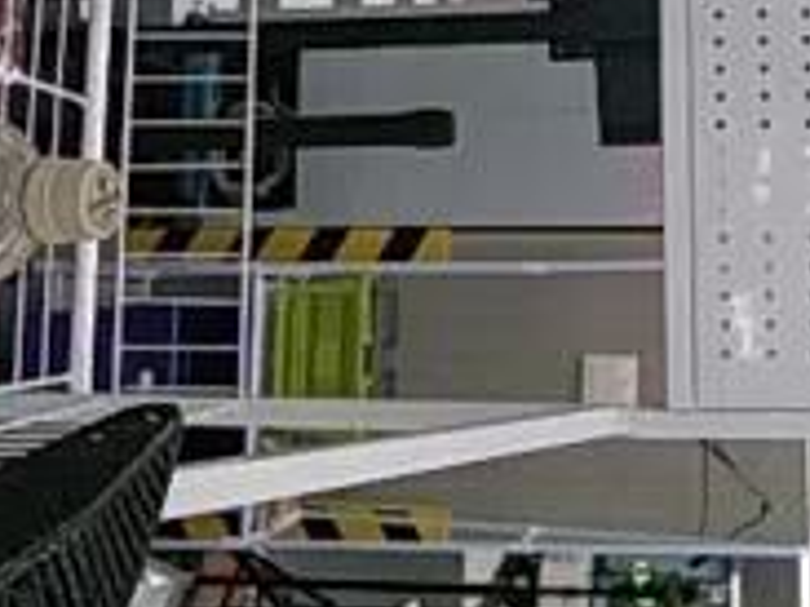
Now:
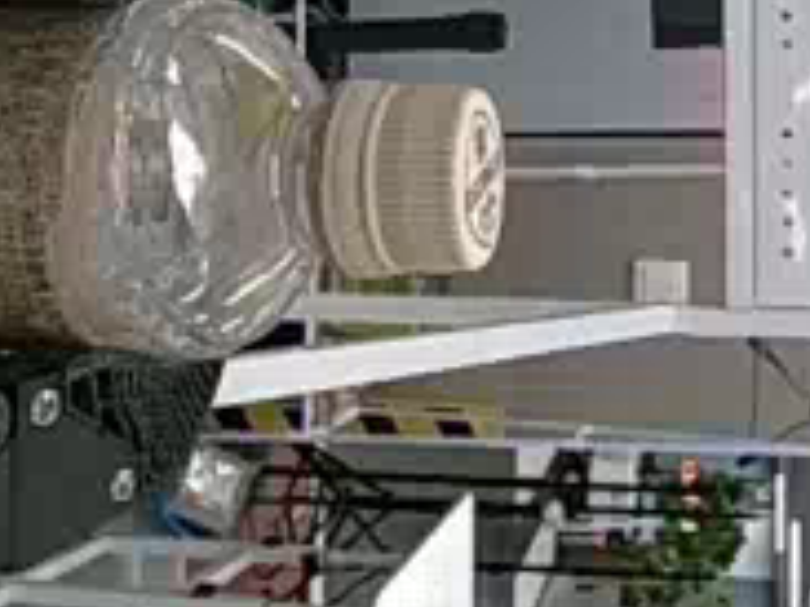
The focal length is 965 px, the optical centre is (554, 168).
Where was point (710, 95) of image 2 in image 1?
[655, 192]
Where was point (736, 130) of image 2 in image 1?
[675, 234]
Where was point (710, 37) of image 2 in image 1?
[655, 136]
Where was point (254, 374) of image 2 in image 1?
[196, 485]
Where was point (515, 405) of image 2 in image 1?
[462, 507]
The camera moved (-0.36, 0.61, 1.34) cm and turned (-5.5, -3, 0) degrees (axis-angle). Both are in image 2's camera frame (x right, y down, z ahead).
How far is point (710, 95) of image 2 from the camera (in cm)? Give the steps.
In image 1: (655, 192)
Lens distortion: small
Without the rotation = (655, 192) rotated by (5.5, 3, 0) degrees = (707, 99)
Shift in y = 99 - 95 = 4 px, too small to triangulate
Depth by eye ≈ 221.7 cm
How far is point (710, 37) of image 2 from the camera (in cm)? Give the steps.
In image 1: (655, 136)
Lens distortion: small
Without the rotation = (655, 136) rotated by (5.5, 3, 0) degrees = (707, 42)
Shift in y = 42 - 37 = 5 px, too small to triangulate
Depth by eye ≈ 156.6 cm
